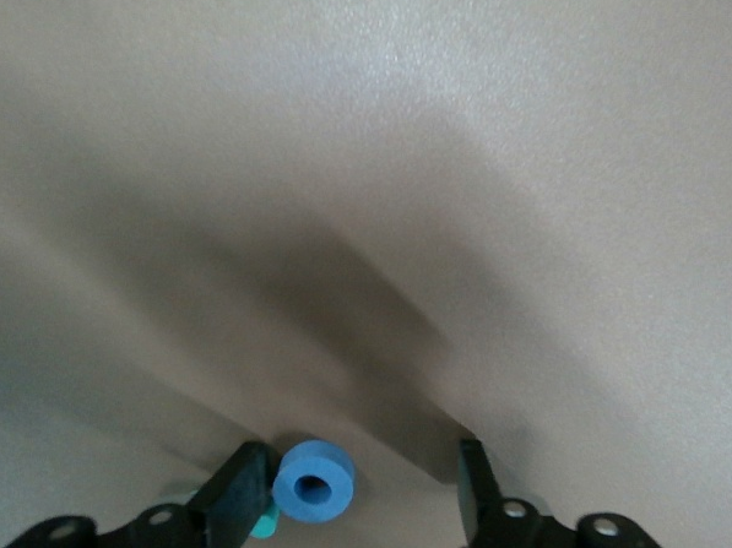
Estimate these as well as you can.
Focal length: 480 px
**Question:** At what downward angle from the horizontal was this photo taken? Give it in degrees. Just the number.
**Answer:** 74

